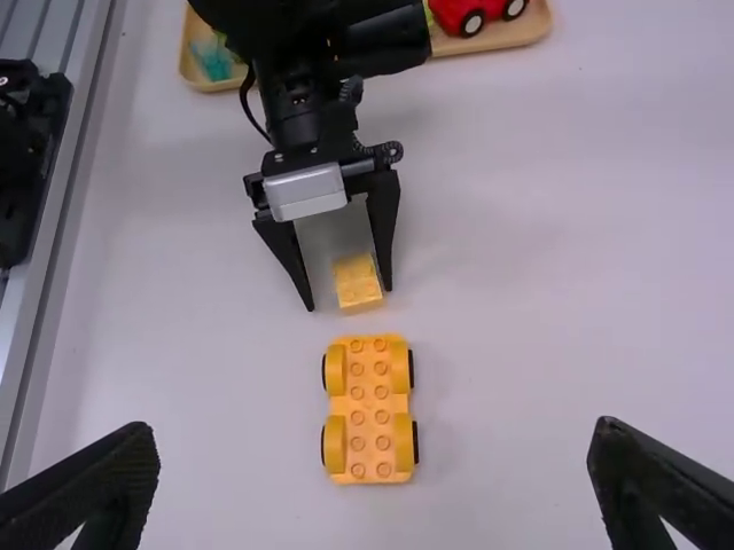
Prompt: From this photo, how wide is the yellow block located at [371, 438]? I need it in mm.
Response: 50

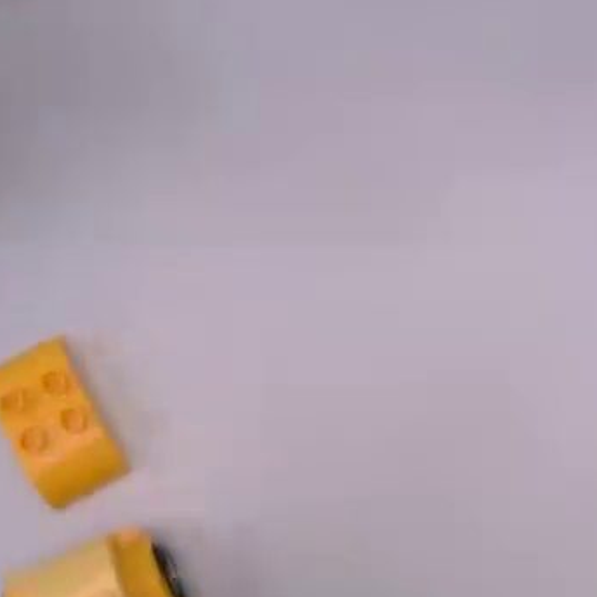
Prompt: From this photo, how wide is the block located at [63, 445]? I need it in mm.
Response: 30

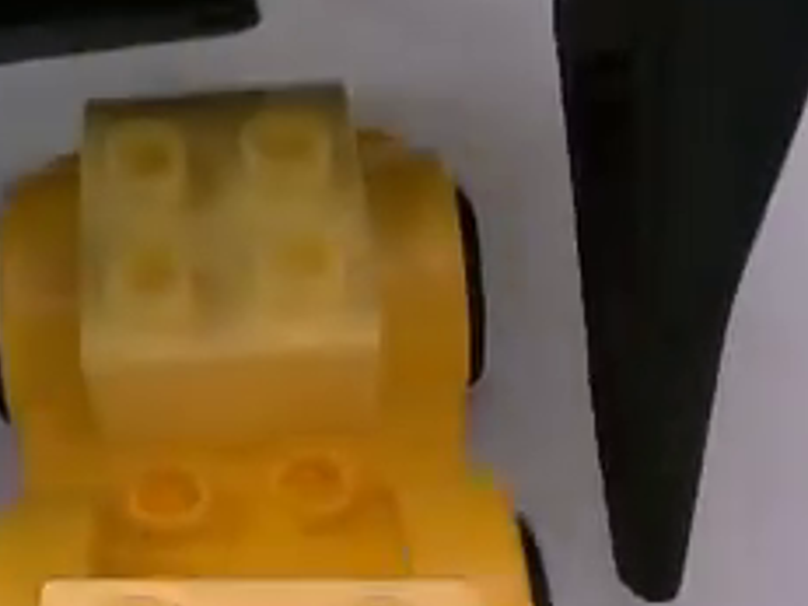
Prompt: From this photo, how wide is the pale yellow block located at [229, 306]? I need it in mm.
Response: 27

